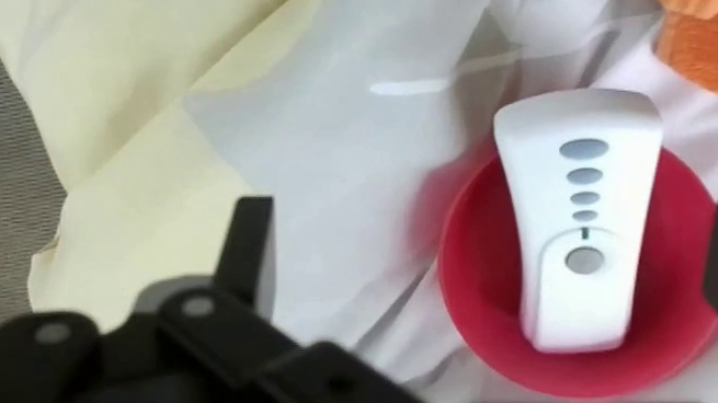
- How far is the white remote at 584,303 from me, looking through this camera, in centimetres? Reply in plain English.
- About 34.4 centimetres.
- What depth would a depth sensor at the camera report for the pink bowl at 676,283, in centimetres? Reply in plain English.
- Maybe 36.9 centimetres.
- Could you estimate how far the bed at 244,9 is from the camera, in centimetres? Reply in plain English.
- Somewhere near 32.9 centimetres.
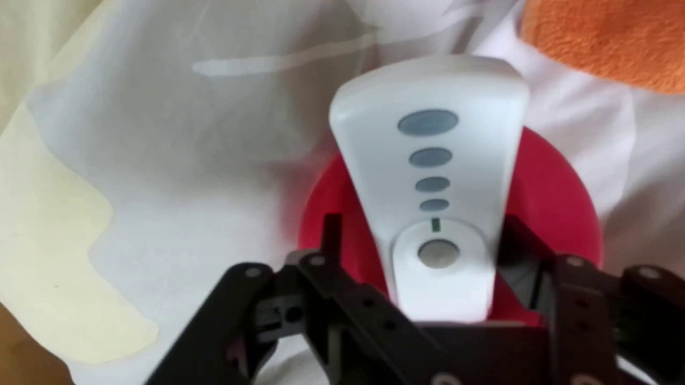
- How far is the pink bowl at 562,197 from me, looking through this camera, in centimetres? Reply in plain English.
- About 15.5 centimetres.
- What depth would a depth sensor at the camera report for the spot at pixel 608,329, in centimetres? Reply in plain English.
- Maybe 8.6 centimetres.
- Could you estimate how far the white remote at 427,155 is from the camera, in centimetres? Reply in plain English.
- Somewhere near 11.8 centimetres.
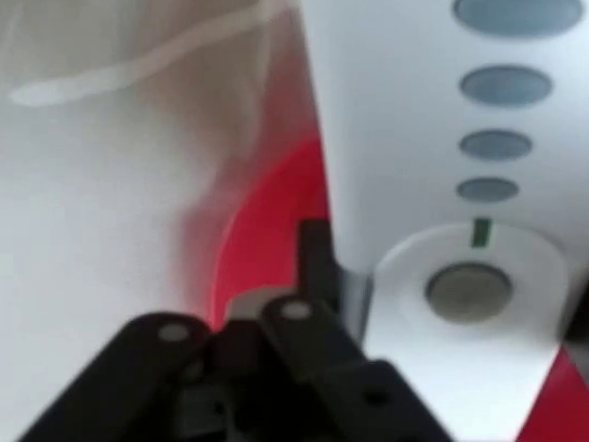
- How far is the spot at pixel 352,36 from me, looking through this camera, in centimetres? Reply in plain English.
- About 10.7 centimetres.
- What depth would a depth sensor at the camera report for the slim white plastic remote at 496,118, in centimetres? Reply in plain English.
- Maybe 11.5 centimetres.
- Could you estimate how far the spot at pixel 587,57 is from the camera, in centimetres? Reply in plain English.
- Somewhere near 10.6 centimetres.
